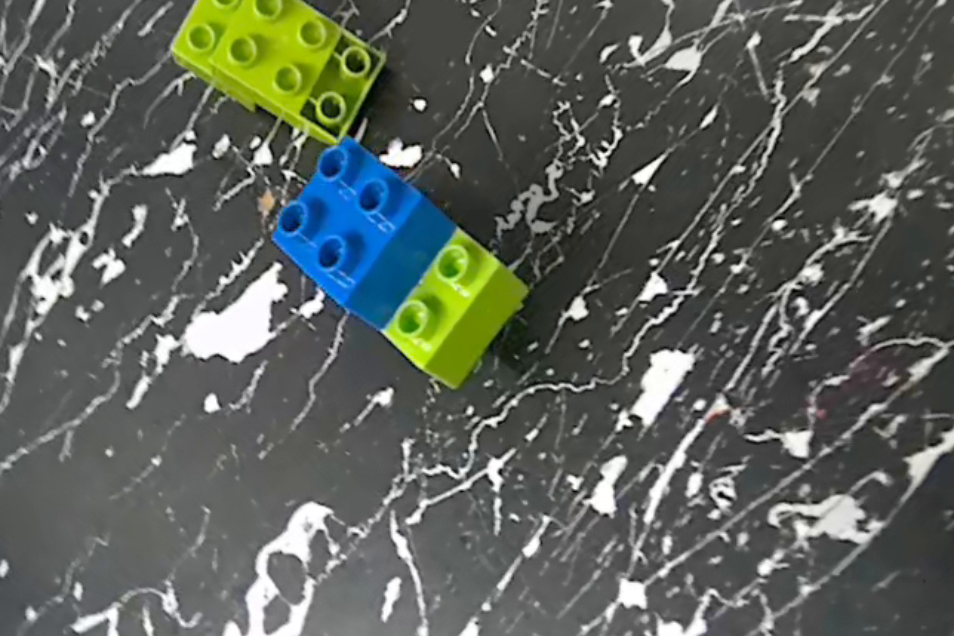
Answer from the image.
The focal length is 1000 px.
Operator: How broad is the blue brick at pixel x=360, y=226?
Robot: 3.5 cm
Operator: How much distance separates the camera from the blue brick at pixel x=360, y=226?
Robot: 23.8 cm
